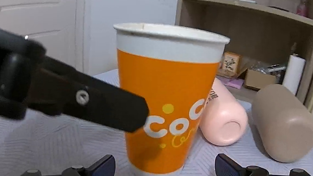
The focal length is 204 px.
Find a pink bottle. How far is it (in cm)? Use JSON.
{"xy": [224, 120], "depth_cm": 23.1}
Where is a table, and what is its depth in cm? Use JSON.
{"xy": [30, 141], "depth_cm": 21.0}
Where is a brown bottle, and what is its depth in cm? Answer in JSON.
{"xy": [285, 122], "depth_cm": 20.9}
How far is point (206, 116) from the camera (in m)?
0.24
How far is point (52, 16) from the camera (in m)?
1.04
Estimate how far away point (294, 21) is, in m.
0.56
